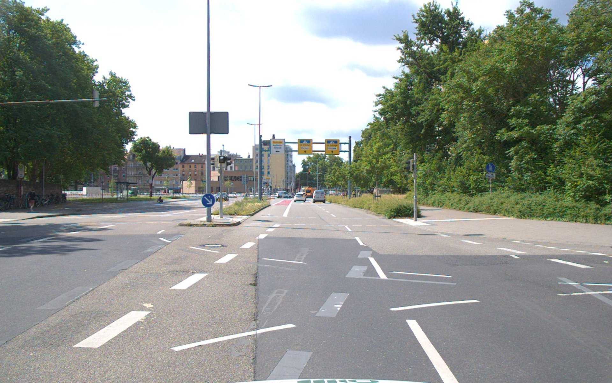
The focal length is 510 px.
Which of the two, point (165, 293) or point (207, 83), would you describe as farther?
point (207, 83)

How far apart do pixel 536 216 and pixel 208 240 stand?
18004 mm

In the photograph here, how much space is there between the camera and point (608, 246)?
15.2 metres

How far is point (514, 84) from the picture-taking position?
34615 millimetres

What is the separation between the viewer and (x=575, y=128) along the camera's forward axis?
26.6 metres

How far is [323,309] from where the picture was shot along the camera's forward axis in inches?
259

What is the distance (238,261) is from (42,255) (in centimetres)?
513

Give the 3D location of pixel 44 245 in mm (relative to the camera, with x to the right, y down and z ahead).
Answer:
(-7481, 1531, 14443)

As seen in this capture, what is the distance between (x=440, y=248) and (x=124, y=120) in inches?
1923

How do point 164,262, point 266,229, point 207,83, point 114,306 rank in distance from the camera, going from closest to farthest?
point 114,306
point 164,262
point 266,229
point 207,83

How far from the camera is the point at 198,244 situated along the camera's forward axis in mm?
14330

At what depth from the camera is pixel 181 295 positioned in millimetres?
7397

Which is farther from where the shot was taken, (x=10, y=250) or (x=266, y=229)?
(x=266, y=229)

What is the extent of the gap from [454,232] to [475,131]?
14.5m

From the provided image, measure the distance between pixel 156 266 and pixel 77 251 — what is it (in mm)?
3827

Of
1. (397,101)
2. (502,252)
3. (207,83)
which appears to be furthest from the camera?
(397,101)

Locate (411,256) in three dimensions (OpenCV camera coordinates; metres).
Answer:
(2.36, 1.52, 12.07)

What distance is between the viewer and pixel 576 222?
2242 centimetres

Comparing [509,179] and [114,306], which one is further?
[509,179]

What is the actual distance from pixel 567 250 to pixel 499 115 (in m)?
21.5

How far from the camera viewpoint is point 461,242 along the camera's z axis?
15880mm

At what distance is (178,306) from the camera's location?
266 inches

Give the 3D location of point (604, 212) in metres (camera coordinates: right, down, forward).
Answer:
(13.09, 1.01, 22.94)
